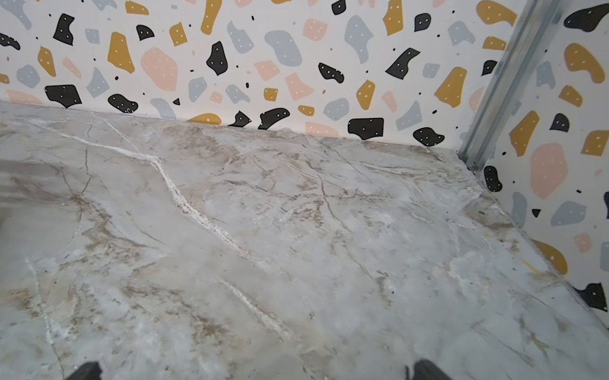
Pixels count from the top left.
(1) Does pixel (380,28) sit beyond the 33 centimetres mark from the camera? (yes/no)
Solution: Yes.
(2) Compute the depth of pixel (399,266) in camera coordinates. (Unit: centimetres) Use a full sentence.
Solution: From where the picture was taken, pixel (399,266) is about 29.2 centimetres away.
(3) dist pixel (125,20) to pixel (474,58), in centimetres? Use a full sentence.
Solution: Taking depth into account, pixel (125,20) and pixel (474,58) are 49.8 centimetres apart.
(4) Quick one: depth of pixel (562,332), in centimetres? Use a full sentence.
Solution: Pixel (562,332) sits 26.8 centimetres from the camera.
(5) What's the depth to pixel (538,201), in centimetres? Use a full sentence.
Solution: The distance between the lens and pixel (538,201) is 44.0 centimetres.
(6) Compute the depth of pixel (73,89) in camera coordinates. (Unit: centimetres) Use a full sentence.
Solution: Looking through the camera, pixel (73,89) is about 46.8 centimetres away.
